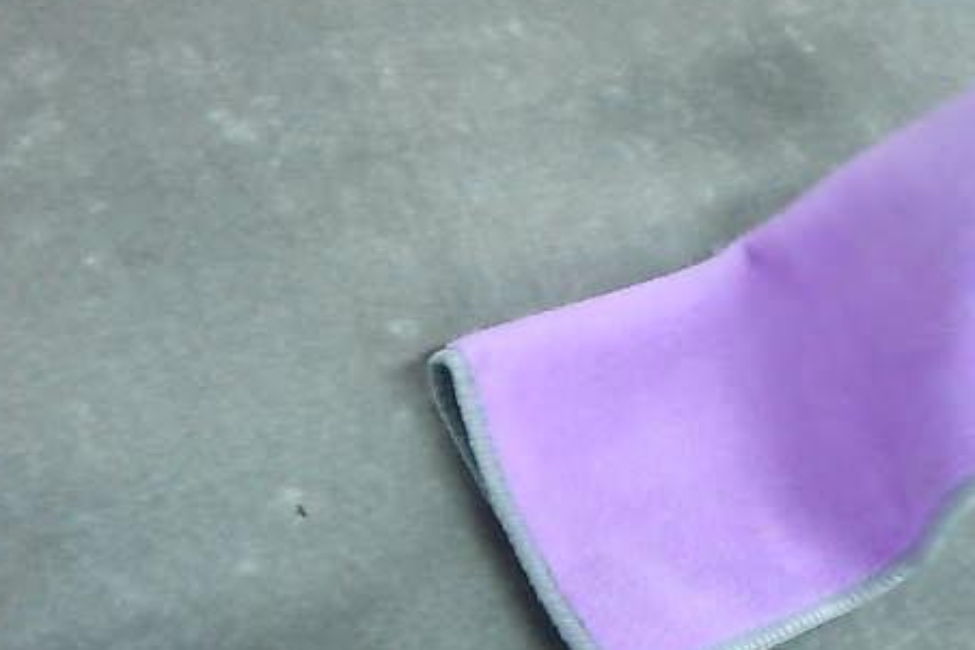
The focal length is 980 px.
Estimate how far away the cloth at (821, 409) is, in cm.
34.6
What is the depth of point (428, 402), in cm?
30.9
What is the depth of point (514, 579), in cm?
29.0
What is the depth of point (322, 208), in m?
0.329
